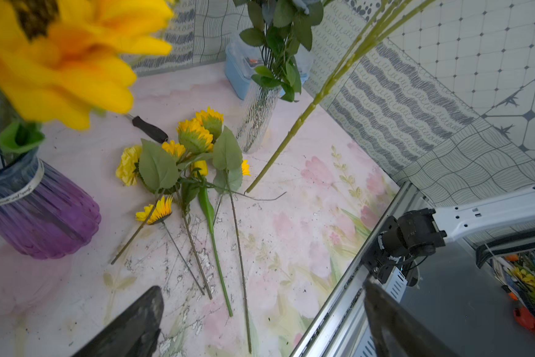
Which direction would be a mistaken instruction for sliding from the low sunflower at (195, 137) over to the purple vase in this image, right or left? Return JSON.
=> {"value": "right"}
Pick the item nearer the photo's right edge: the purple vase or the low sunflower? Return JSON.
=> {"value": "the low sunflower"}
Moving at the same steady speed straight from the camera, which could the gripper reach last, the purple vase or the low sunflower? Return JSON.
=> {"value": "the low sunflower"}
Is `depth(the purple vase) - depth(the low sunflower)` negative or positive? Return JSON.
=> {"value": "negative"}
